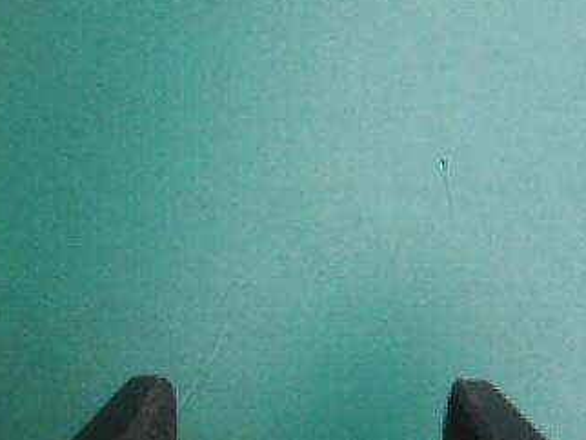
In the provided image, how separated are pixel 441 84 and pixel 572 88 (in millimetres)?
43

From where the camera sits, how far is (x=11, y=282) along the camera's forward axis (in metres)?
0.312

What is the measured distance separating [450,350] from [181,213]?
101mm

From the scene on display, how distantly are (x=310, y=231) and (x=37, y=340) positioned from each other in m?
0.100

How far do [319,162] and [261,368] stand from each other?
0.235 ft

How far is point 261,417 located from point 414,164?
97mm

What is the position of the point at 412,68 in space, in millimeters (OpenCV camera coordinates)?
(40, -52, 304)

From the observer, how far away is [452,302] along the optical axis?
0.291m

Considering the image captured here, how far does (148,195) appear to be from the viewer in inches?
12.25

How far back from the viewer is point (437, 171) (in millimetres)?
298

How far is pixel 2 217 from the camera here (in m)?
0.316

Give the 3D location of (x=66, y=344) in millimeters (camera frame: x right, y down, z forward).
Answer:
(-77, 42, 307)

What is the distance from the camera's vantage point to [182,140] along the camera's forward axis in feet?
1.025

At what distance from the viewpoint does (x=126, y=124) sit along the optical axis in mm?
316

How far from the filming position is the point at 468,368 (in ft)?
0.943

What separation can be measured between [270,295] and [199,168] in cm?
5.1

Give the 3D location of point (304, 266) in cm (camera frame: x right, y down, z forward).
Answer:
(0.4, 1.6, 30.0)

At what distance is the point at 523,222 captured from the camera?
292 millimetres
